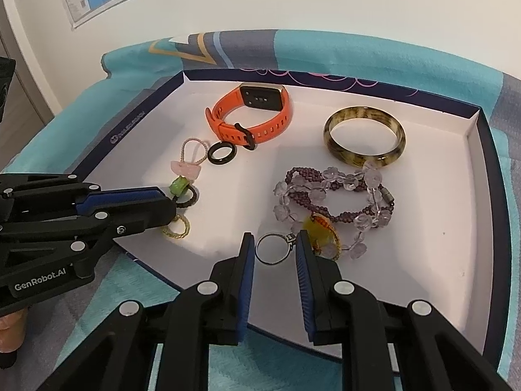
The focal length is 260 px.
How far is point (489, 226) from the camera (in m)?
0.105
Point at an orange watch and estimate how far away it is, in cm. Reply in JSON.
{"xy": [254, 95], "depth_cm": 21.5}
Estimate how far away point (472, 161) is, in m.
0.149
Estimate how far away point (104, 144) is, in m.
0.193
